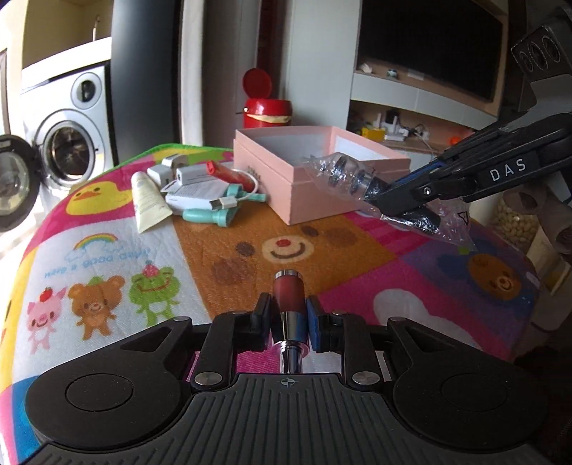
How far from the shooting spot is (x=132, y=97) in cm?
97.3

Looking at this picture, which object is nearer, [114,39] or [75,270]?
[75,270]

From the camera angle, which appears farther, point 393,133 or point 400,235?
point 393,133

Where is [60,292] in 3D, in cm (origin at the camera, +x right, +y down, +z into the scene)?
(-20.4, 5.1, 17.2)

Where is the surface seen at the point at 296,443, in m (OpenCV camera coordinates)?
(0.002, 0.040, 0.040)

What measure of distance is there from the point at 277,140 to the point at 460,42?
240.8 centimetres

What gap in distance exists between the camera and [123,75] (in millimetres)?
898

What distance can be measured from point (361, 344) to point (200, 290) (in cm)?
16.1

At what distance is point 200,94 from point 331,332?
125.6 cm

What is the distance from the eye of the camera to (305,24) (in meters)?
1.288

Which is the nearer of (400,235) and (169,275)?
(169,275)

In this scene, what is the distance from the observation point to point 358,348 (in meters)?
0.075

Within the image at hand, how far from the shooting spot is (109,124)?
39.49 inches

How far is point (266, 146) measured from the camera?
0.439m

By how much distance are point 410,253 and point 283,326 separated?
203 millimetres

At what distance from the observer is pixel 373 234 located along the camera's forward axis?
0.296m

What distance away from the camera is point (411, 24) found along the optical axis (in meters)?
1.384

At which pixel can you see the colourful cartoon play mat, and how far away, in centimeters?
(107,250), 23.0 centimeters
